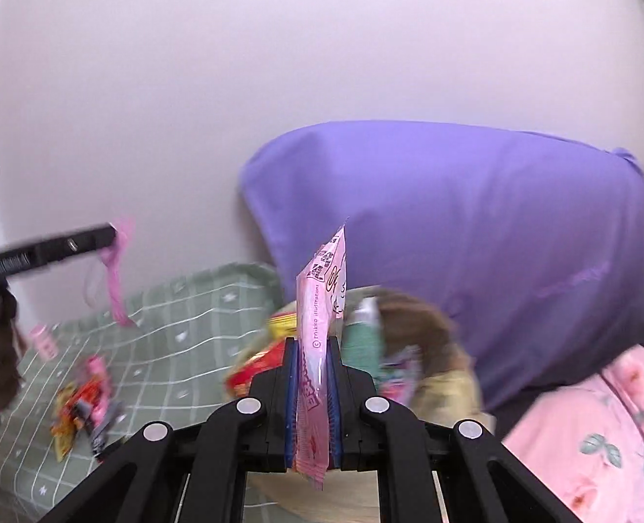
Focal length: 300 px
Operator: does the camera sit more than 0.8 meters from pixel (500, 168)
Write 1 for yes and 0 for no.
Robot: 0
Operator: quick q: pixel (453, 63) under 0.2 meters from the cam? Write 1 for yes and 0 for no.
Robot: 0
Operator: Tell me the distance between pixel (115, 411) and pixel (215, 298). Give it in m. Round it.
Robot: Approximately 0.25 meters.
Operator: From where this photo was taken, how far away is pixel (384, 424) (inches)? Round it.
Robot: Approximately 3 inches.
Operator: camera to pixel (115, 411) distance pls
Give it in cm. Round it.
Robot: Approximately 33 centimeters.
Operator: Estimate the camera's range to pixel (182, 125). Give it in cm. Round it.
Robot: Approximately 40 centimeters.
